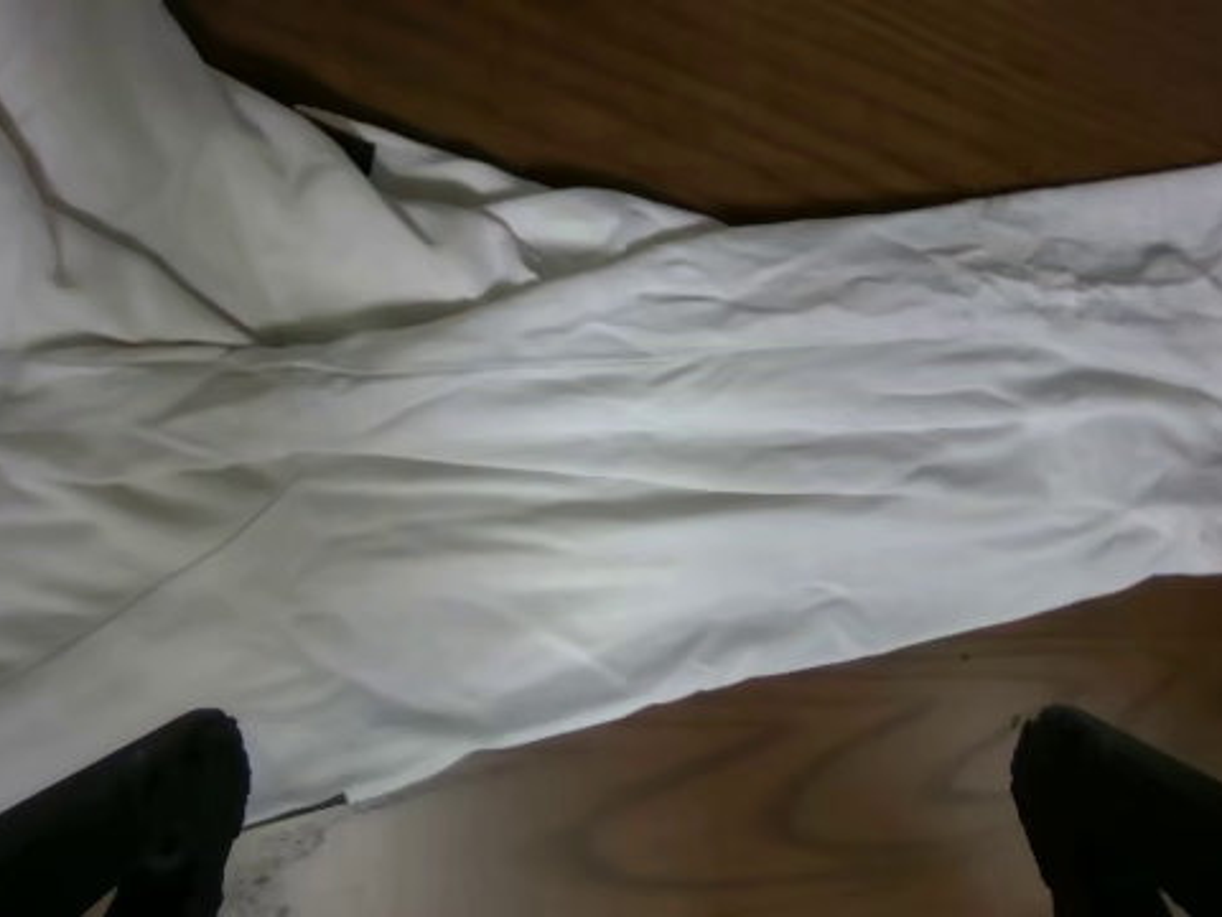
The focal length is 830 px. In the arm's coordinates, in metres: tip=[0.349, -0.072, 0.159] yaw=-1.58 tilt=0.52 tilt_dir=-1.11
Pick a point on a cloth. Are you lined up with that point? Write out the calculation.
Cloth: pixel (576, 510)
Where the gripper would land: (363, 456)
Gap right in the image ~ 0.067 m
Gap up in the image ~ -0.023 m
Image right, in the arm's axes = (cos(yaw), sin(yaw)) = (cos(-1.58), sin(-1.58)) = (-0.009, -1.000)
Image up, in the arm's axes = (-sin(yaw), cos(yaw)) = (1.000, -0.009)
Move = gap right * image right + gap up * image up = 0.067 * (-0.009, -1.000) + (-0.023) * (1.000, -0.009) = (-0.024, -0.067) m
Target = tip + move = (0.349, -0.072) + (-0.024, -0.067) = (0.325, -0.139) m
Distance to move = sqrt((-0.024)**2 + (-0.067)**2) = 0.071 m
Lined up (within 0.02 m)? 0.071 >= 0.02, so no
